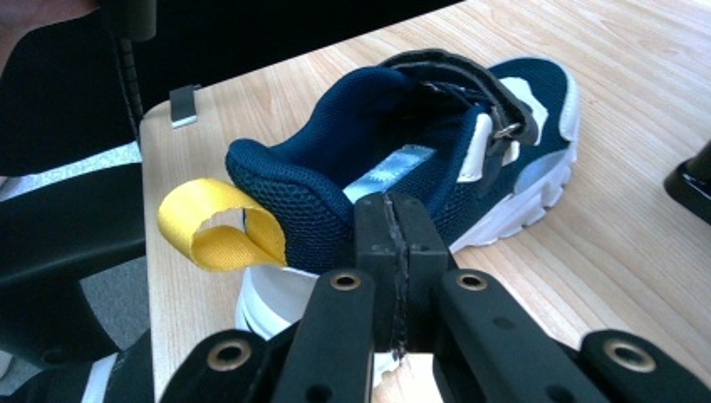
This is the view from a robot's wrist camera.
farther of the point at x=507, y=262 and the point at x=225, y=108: The point at x=225, y=108
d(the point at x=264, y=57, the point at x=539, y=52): 81.4 cm
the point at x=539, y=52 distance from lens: 29.2 cm
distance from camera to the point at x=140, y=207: 26.1 cm
